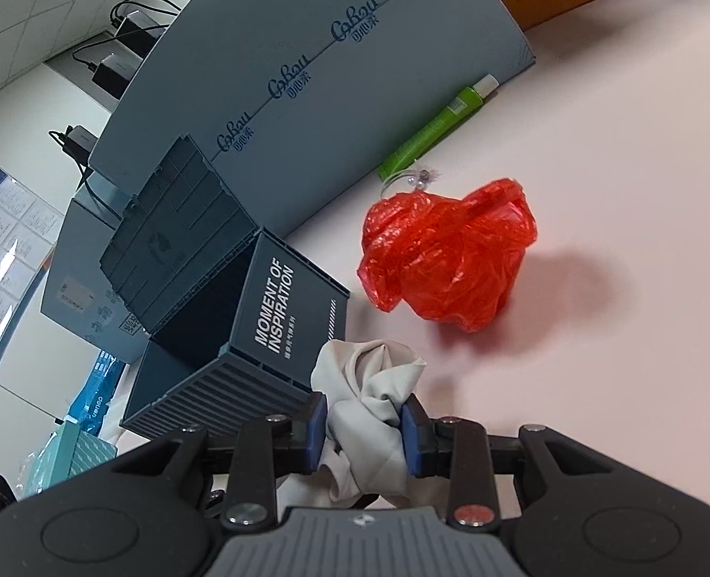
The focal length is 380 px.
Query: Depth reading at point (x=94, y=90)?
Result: 247.0 centimetres
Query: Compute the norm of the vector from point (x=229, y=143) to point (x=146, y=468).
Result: 37.4 centimetres
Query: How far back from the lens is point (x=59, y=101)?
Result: 214.0 centimetres
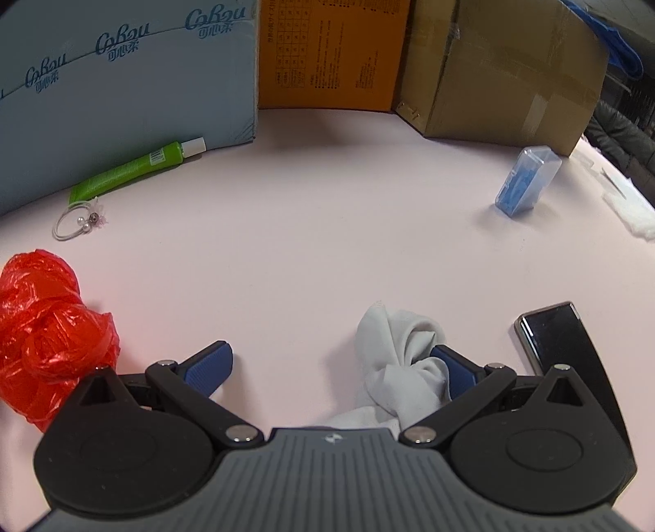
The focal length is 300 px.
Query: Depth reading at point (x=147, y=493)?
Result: 3.4 centimetres
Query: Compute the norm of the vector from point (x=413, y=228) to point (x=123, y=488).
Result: 22.8 centimetres
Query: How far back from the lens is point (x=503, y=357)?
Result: 15.9 centimetres
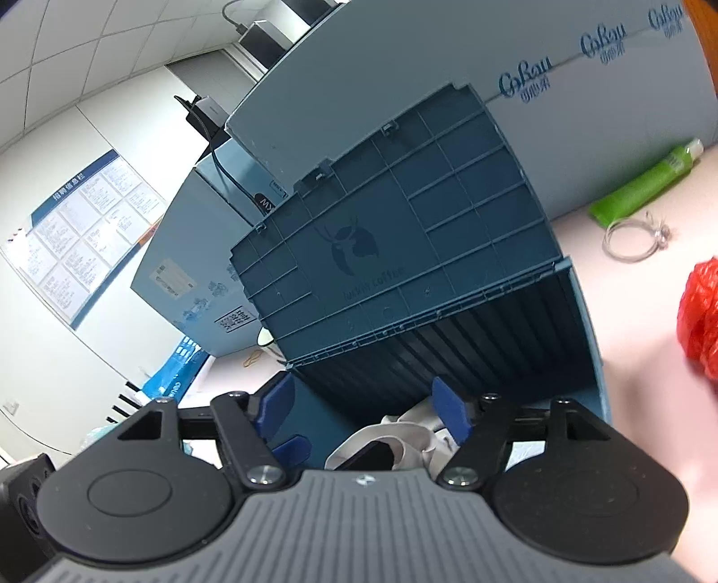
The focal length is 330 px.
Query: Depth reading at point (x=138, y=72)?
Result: 197.0 centimetres
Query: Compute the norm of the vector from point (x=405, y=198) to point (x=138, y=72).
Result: 336.7 centimetres
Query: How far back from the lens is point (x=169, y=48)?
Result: 205.7 centimetres
